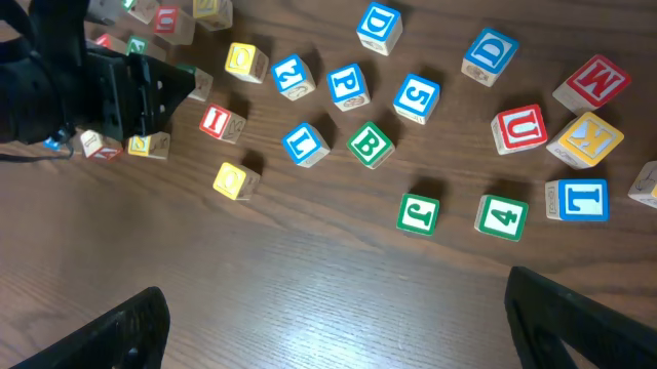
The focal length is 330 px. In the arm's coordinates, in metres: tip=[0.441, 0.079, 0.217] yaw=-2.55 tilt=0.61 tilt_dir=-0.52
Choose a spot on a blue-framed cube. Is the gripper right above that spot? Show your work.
Blue-framed cube: at (578, 200)
Going straight down, the gripper lands at: (397, 246)
Gap right in the picture: about 0.134 m
Gap up in the picture: about 0.040 m
Picture right, in the arm's axes = (cos(yaw), sin(yaw)) = (cos(-2.55), sin(-2.55)) = (-0.830, -0.558)
Picture up, in the arm's axes = (-sin(yaw), cos(yaw)) = (0.558, -0.830)
Move = gap right * picture right + gap up * picture up = 0.134 * (-0.830, -0.558) + 0.040 * (0.558, -0.830) = (-0.089, -0.108) m
Goal = tip + move = (0.441, 0.079) + (-0.089, -0.108) = (0.352, -0.029) m
Length of the move = sqrt((-0.089)^2 + (-0.108)^2) = 0.140 m
Lined up (within 0.02 m)? 0.140 >= 0.02, so no
